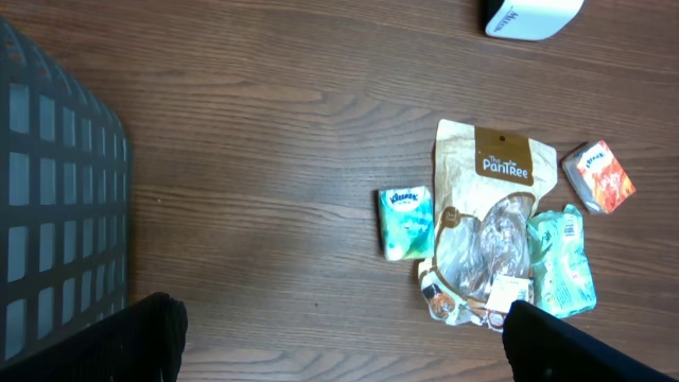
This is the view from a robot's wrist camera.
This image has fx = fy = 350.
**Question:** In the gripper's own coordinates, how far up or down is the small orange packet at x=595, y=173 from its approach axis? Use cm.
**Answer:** 8.5 centimetres down

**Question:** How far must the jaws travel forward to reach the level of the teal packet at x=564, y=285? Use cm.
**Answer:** 23.3 centimetres

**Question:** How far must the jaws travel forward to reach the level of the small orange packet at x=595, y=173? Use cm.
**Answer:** 30.0 centimetres

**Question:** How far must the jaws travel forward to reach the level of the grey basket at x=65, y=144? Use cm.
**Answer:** 12.3 centimetres

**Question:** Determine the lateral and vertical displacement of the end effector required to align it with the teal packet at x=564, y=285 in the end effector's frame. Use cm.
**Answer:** 25.5 centimetres right and 19.5 centimetres down

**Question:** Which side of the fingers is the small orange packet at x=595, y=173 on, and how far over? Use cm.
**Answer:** 29.9 centimetres right

